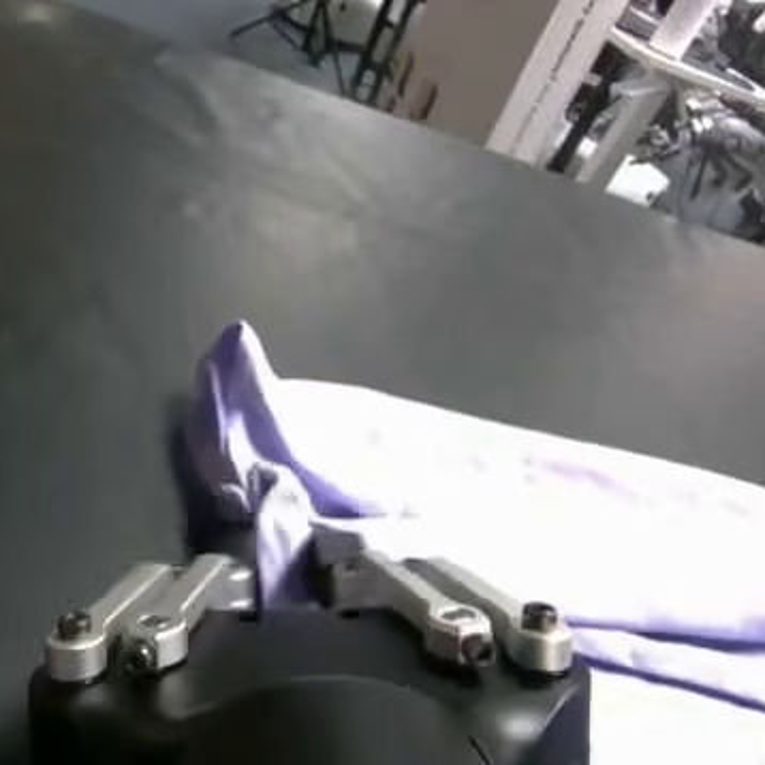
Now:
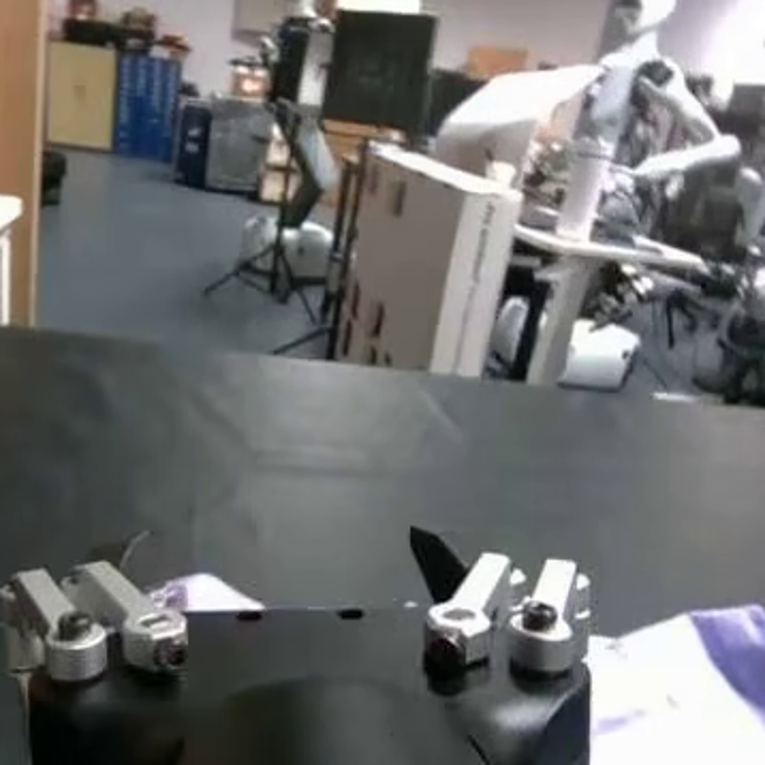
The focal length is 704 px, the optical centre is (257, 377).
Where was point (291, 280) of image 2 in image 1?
[328, 41]
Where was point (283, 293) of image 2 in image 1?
[315, 54]
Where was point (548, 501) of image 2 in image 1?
[639, 311]
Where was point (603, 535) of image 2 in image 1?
[688, 352]
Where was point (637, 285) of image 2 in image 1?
[696, 123]
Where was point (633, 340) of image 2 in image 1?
[662, 183]
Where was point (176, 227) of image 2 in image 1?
out of view
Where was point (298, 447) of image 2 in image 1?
[408, 207]
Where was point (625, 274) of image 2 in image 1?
[685, 109]
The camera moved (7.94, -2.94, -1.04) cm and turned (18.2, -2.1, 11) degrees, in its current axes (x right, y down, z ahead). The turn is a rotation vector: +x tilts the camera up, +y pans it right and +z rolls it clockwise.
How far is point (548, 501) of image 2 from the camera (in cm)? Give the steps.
Same point in image 1: (639, 311)
Lens distortion: small
With the camera's turn undone = (639, 311) rotated by (-18.2, 2.1, -11) degrees = (676, 460)
Disparity in x = 676 - 548 = 128 px
Pixels from centre = 676 - 257 = 419 px
Depth = (focal length * move right - pixels from centre * move ahead) / disparity = (704 * 7.94 - 419 * (-1.04)) / 128 = (5589.76 - (-435.76)) / 128 = 6025.52 / 128 = 47.1 cm
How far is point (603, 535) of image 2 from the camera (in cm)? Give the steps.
Same point in image 1: (688, 352)
Lens distortion: small
With the camera's turn undone = (688, 352) rotated by (-18.2, 2.1, -11) degrees = (743, 491)
Disparity in x = 743 - 603 = 140 px
Pixels from centre = 743 - 257 = 486 px
Depth = (focal length * move right - pixels from centre * move ahead) / disparity = (704 * 7.94 - 486 * (-1.04)) / 140 = (5589.76 - (-505.44)) / 140 = 6095.2 / 140 = 43.5 cm
